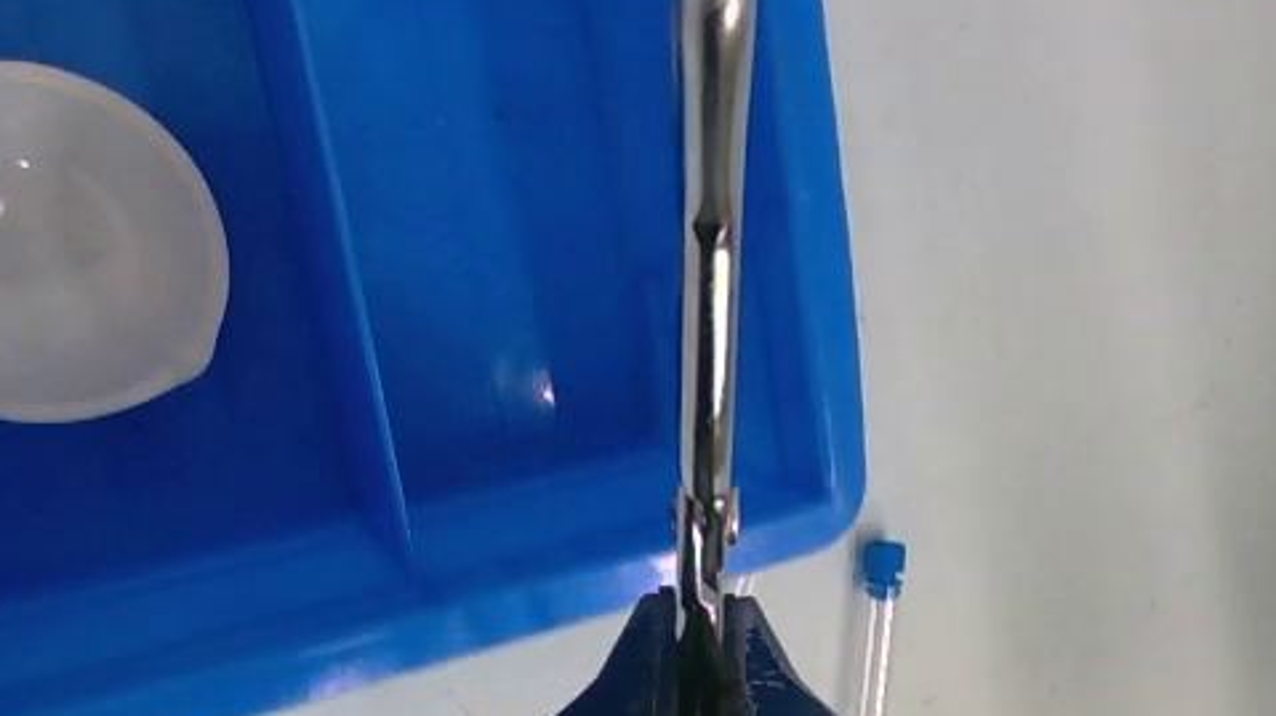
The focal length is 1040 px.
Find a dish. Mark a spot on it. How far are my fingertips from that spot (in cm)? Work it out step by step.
Where the fingertips would meet: at (699, 619), depth ≈ 14.9 cm
Dish: at (35, 240), depth ≈ 19.5 cm
Ahead = object depth − fingertip depth = 19.5 − 14.9 = 4.6 cm
Right of the fingertips ≈ -12.6 cm
Down from the fingertips ≈ -6.6 cm
Straight-line distance = √(ahead² + right² + down²) = √(4.6² + (-12.6)² + (-6.6)²) = 14.9 cm
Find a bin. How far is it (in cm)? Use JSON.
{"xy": [334, 248], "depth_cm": 20.3}
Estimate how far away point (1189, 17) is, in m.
0.352
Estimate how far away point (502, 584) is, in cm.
18.6
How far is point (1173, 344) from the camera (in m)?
0.374
